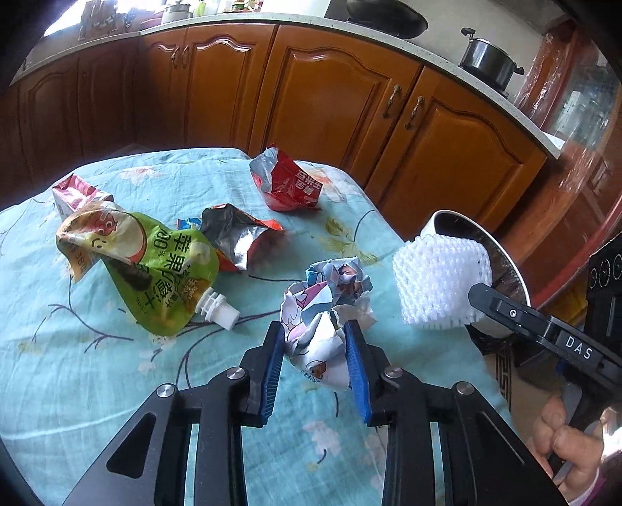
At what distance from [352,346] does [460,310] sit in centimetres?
8.9

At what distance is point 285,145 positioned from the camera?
762mm

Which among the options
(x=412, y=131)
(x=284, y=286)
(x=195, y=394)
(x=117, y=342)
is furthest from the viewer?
(x=412, y=131)

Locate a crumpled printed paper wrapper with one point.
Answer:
(331,288)

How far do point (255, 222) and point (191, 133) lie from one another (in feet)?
3.23

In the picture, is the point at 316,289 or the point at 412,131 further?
the point at 412,131

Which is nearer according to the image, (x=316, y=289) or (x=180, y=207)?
(x=316, y=289)

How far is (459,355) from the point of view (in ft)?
0.61

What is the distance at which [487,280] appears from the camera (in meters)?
0.13

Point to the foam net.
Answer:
(439, 280)

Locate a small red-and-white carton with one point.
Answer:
(74,193)

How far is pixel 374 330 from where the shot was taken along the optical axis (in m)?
0.18

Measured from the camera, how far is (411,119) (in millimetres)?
551

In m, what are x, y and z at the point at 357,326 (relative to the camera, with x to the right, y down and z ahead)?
(0.020, 0.030, 0.109)

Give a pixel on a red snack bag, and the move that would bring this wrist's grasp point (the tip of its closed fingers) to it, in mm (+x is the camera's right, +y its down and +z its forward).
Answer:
[288,183], offset (-24, -104, 75)

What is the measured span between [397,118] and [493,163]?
0.32 meters

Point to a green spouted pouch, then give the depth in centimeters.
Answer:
[156,265], 13.0 centimeters

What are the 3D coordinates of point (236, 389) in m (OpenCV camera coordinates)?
(-0.026, 0.042, 0.069)

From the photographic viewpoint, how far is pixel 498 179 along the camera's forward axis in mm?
543

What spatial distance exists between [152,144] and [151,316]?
4.149ft

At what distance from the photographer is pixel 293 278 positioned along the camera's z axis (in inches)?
7.53

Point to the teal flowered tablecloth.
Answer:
(78, 370)

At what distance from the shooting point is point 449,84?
17.24 inches
